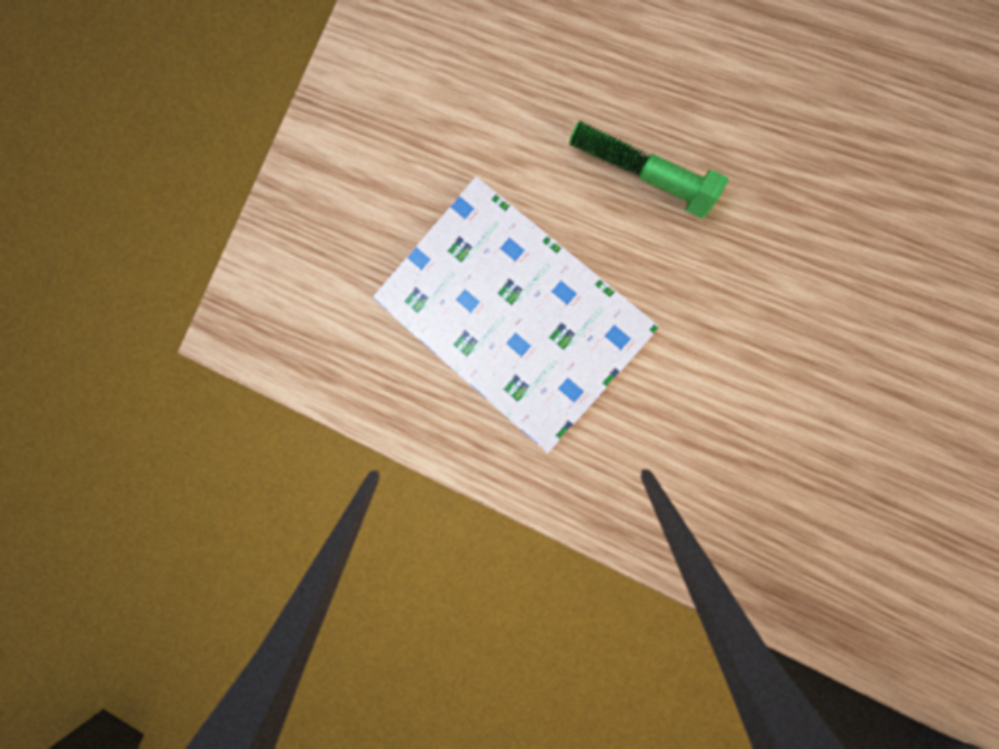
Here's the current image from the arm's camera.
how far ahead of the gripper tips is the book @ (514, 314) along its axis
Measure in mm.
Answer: 198 mm.
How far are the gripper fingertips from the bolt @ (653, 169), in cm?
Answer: 27.6 cm.
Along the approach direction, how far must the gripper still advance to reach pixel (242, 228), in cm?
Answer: 26.8 cm.
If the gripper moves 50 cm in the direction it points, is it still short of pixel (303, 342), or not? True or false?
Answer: False.
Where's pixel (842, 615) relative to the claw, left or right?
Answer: Right.
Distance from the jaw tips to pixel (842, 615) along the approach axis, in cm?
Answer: 8.0 cm.
